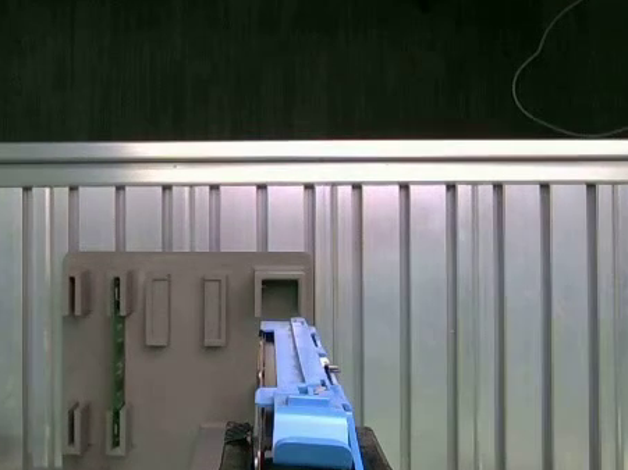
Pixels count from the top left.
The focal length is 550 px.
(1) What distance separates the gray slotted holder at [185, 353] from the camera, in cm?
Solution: About 44.7 cm from the camera.
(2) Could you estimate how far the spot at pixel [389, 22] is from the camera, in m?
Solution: 1.269 m, roughly.
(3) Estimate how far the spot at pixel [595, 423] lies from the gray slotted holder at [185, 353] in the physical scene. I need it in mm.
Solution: My estimate is 349 mm.
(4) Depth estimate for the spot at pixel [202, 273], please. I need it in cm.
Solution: The spot at pixel [202, 273] sits about 44.7 cm away.
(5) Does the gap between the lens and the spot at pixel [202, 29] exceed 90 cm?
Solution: yes
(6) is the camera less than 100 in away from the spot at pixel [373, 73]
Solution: yes
